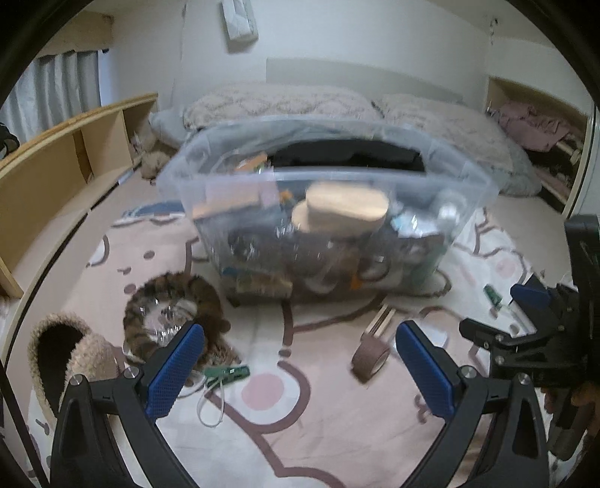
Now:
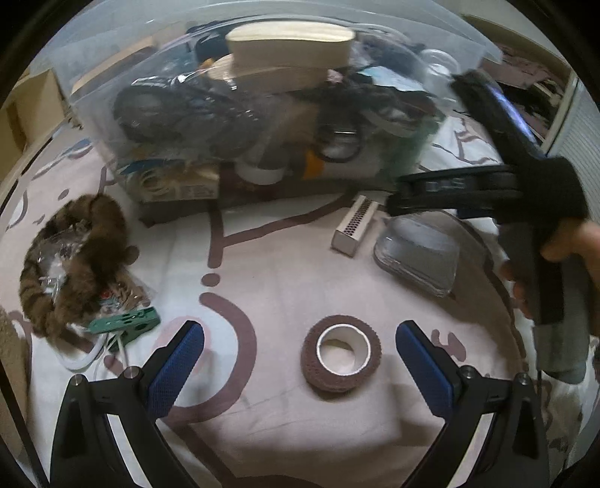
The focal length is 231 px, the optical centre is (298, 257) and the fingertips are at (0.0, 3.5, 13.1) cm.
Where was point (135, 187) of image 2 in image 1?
[232, 281]
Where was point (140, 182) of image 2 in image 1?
[237, 281]
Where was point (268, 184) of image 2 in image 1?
[324, 293]
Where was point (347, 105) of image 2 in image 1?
[381, 247]
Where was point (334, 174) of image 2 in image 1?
[369, 286]
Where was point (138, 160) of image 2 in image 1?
[239, 268]
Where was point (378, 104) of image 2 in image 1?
[401, 246]
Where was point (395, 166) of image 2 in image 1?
[412, 277]
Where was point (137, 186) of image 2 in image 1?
[234, 282]
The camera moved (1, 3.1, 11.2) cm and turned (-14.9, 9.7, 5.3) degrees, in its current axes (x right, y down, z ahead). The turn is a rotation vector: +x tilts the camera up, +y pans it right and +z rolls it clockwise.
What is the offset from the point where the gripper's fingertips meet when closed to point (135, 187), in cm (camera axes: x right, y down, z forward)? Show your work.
Same point in image 1: (232, 281)
Lens distortion: too large to triangulate
Depth ~ 15.8 cm
Right of the camera ~ -14.1 cm
Down from the camera ~ -6.1 cm
From the fingertips = (right, down, depth) - fingertips = (-14.1, -6.1, 15.8) - (0.0, 3.5, 13.1) = (-14.1, -9.6, 2.7) cm
Between the fingers? no
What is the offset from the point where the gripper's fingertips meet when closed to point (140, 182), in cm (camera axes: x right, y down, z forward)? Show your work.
Same point in image 1: (237, 281)
Lens distortion: too large to triangulate
Depth ~ 15.5 cm
Right of the camera ~ -13.4 cm
Down from the camera ~ -6.4 cm
From the fingertips = (right, down, depth) - fingertips = (-13.4, -6.4, 15.5) - (0.0, 3.5, 13.1) = (-13.4, -9.9, 2.4) cm
Between the fingers? no
